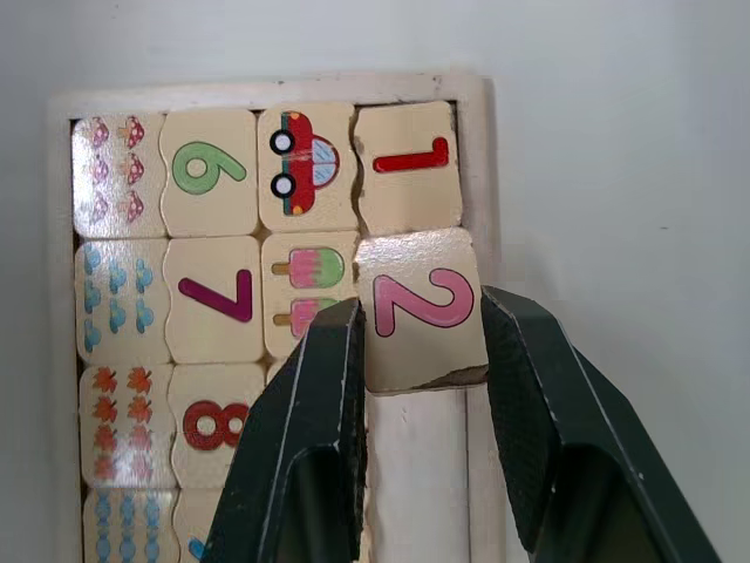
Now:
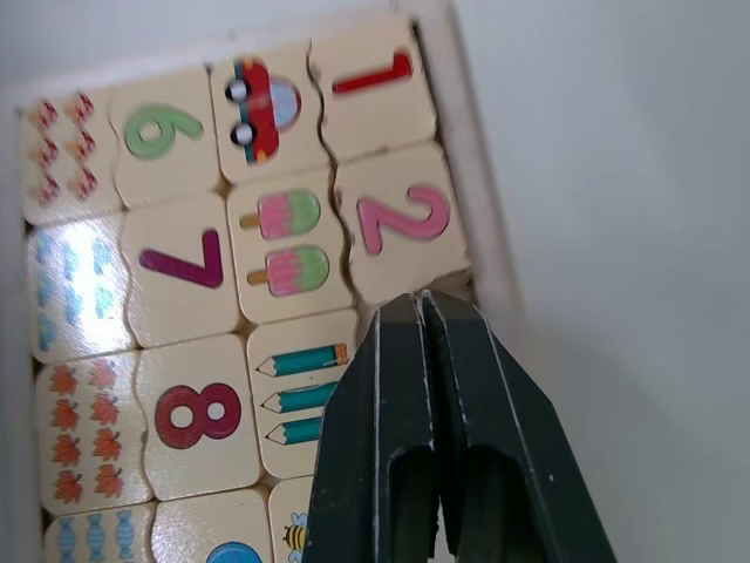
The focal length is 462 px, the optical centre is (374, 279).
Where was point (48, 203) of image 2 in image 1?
[97, 219]
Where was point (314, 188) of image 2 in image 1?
[341, 248]
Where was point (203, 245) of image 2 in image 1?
[237, 283]
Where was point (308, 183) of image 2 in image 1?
[337, 243]
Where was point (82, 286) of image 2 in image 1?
[126, 301]
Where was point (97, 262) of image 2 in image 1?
[140, 281]
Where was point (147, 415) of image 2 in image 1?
[176, 420]
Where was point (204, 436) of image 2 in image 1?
[224, 444]
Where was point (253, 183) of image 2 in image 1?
[287, 233]
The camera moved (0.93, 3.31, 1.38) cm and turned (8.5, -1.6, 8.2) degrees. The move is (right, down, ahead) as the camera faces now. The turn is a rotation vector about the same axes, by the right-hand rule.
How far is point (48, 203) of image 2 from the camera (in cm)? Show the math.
Same point in image 1: (97, 219)
Lens distortion: small
With the camera's turn undone = (97, 219) rotated by (-8.5, 1.6, -8.2) degrees = (114, 326)
Parallax in y = 326 - 203 = 123 px
Pixels from centre = 326 - 279 = 47 px
Depth = (focal length * move down - pixels from centre * move ahead) / parallax = (462 * 3.31 - 47 * 1.38) / 123 = (1529.22 - 64.86) / 123 = 1464.36 / 123 = 11.9 cm
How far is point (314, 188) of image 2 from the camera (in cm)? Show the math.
Same point in image 1: (341, 248)
Lens distortion: small
With the camera's turn undone = (341, 248) rotated by (-8.5, 1.6, -8.2) degrees = (355, 321)
Parallax in y = 321 - 188 = 133 px
Pixels from centre = 321 - 279 = 42 px
Depth = (focal length * move down - pixels from centre * move ahead) / parallax = (462 * 3.31 - 42 * 1.38) / 133 = (1529.22 - 57.96) / 133 = 1471.26 / 133 = 11.1 cm
